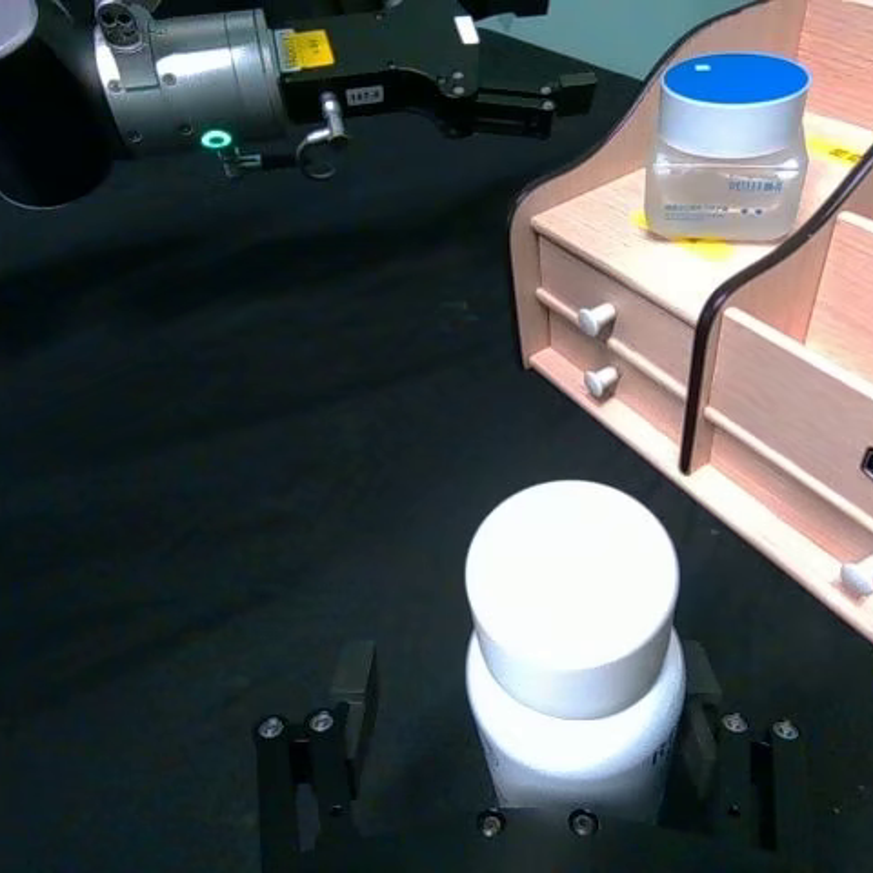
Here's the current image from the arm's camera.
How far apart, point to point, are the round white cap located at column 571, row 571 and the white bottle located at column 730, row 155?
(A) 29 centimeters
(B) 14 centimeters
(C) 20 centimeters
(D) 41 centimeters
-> C
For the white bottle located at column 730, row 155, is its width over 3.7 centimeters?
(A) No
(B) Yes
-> B
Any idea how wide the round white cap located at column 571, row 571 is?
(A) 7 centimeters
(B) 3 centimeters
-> B
